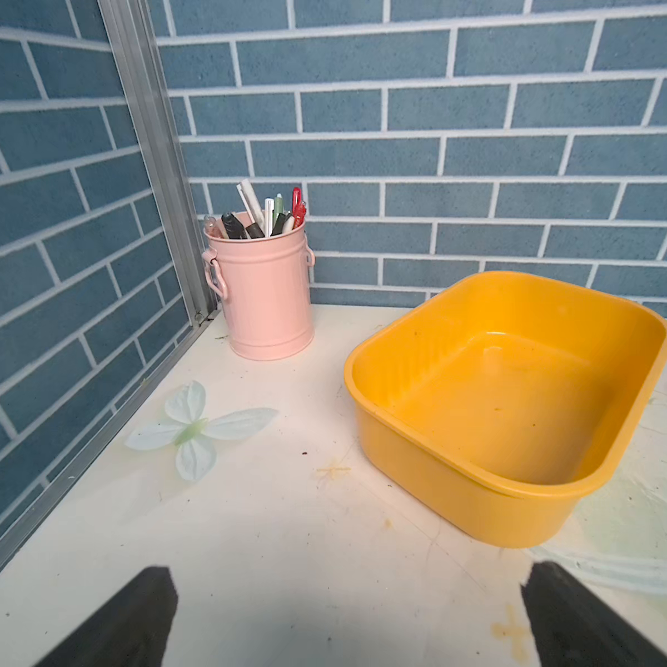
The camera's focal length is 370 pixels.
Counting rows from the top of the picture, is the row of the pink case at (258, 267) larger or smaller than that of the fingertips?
smaller
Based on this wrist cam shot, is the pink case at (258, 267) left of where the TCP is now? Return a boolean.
true
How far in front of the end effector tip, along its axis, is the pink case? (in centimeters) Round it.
27
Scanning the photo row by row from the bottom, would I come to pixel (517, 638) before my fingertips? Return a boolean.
true
